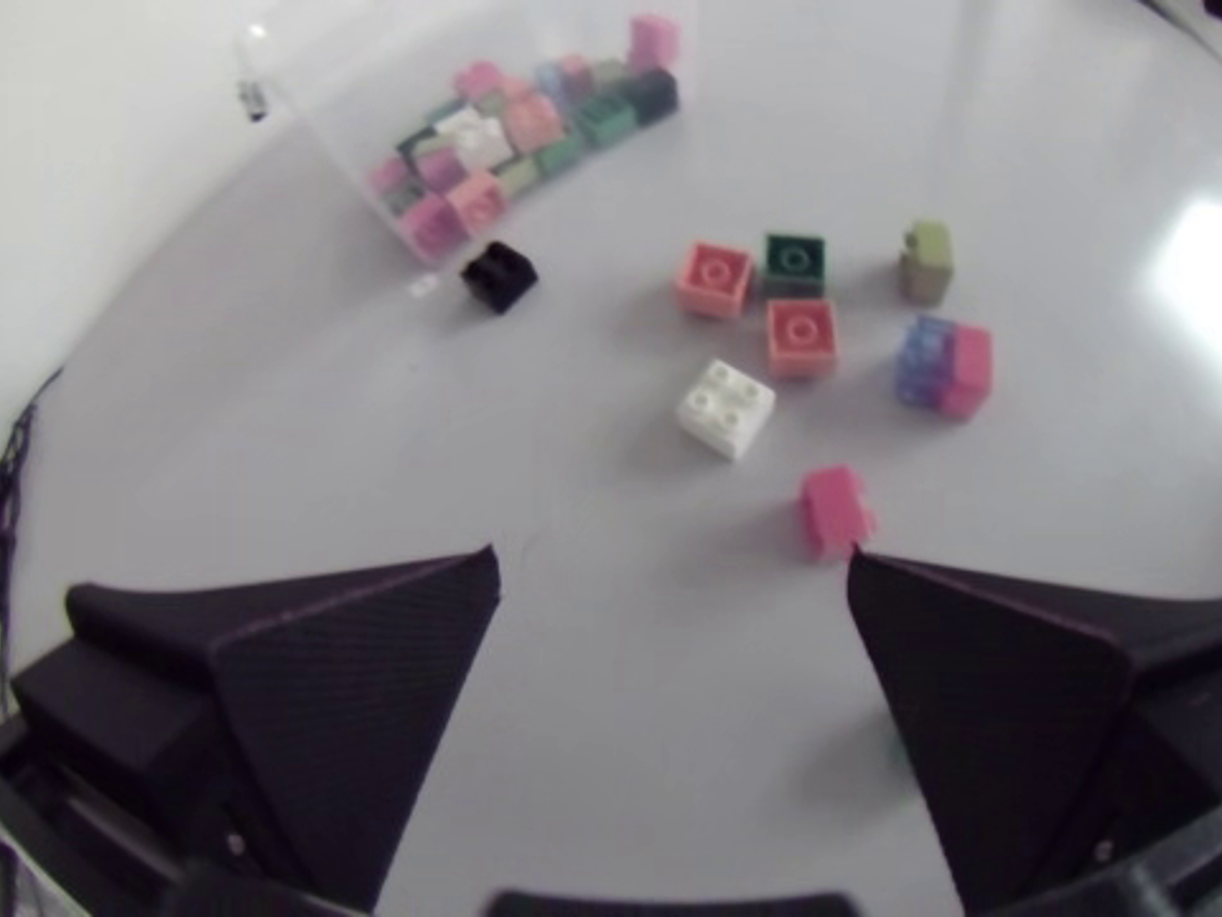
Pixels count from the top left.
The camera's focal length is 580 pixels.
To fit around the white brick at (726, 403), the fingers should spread 3.6 centimetres.
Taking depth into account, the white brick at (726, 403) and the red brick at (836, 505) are 6.7 centimetres apart.
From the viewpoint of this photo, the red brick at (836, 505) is 21.5 centimetres away.
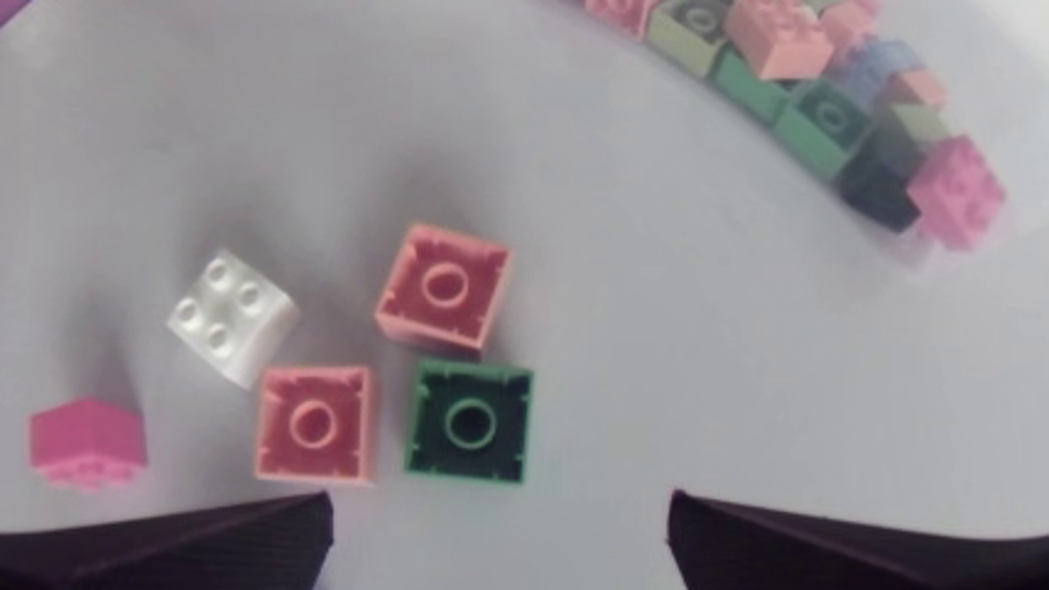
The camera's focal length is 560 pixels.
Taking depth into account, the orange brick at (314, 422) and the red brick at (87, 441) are 7.5 centimetres apart.
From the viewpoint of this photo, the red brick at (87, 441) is 13.1 centimetres away.
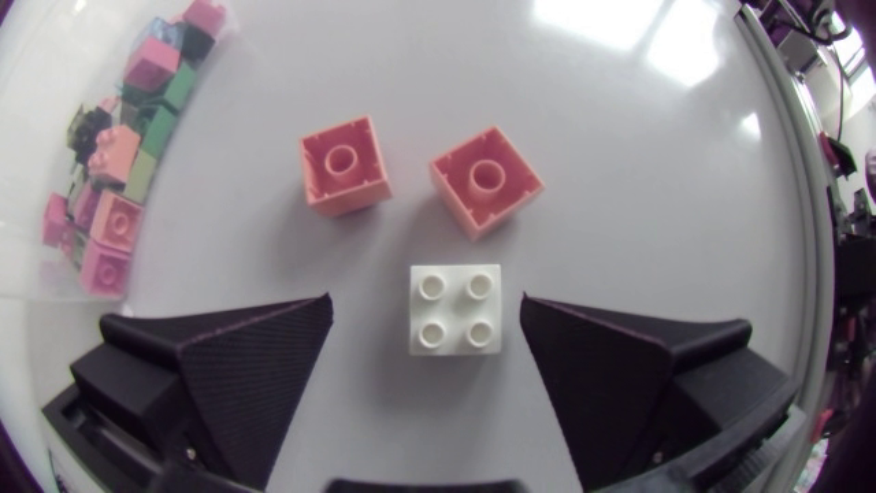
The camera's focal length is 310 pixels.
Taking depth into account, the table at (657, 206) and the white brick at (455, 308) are 11.6 centimetres apart.
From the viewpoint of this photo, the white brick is 10.1 centimetres away.
